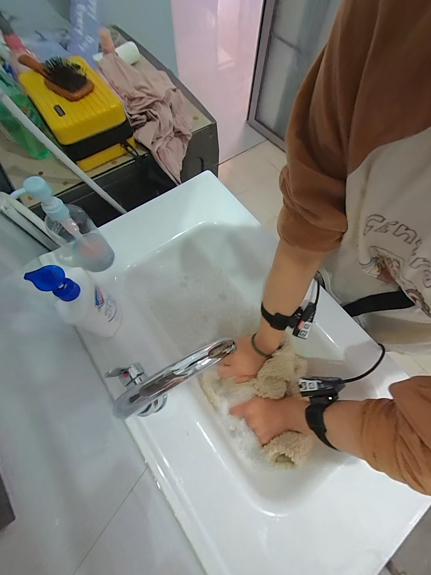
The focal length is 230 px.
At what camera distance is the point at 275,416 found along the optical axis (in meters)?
0.439

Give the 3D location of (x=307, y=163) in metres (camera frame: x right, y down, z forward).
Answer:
(0.089, -0.121, 0.222)

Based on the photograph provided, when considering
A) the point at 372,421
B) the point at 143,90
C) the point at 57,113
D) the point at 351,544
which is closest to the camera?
the point at 372,421

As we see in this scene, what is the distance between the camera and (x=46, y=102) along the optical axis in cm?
47.3

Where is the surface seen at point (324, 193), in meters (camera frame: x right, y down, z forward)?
(0.109, -0.094, 0.228)

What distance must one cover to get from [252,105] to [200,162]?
173.7cm

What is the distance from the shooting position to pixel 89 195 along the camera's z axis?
0.543 m

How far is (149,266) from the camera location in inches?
21.13

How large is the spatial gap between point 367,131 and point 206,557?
574 mm

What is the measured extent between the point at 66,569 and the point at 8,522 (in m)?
0.060

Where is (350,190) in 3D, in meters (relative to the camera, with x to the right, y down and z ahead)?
(0.131, -0.093, 0.221)

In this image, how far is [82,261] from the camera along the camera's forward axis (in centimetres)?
48.4

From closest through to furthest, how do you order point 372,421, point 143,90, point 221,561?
point 372,421
point 221,561
point 143,90

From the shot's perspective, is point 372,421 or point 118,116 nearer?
point 372,421

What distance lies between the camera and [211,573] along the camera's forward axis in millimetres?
340

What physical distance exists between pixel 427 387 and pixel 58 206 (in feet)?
1.834

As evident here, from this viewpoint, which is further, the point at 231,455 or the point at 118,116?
the point at 118,116

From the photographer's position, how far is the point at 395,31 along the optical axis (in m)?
0.137

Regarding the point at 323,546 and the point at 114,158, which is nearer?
the point at 323,546

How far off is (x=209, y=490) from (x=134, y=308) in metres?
0.383

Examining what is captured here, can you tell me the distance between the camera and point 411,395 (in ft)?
0.864

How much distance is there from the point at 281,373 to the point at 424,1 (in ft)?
1.526

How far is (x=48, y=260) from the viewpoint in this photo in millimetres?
519
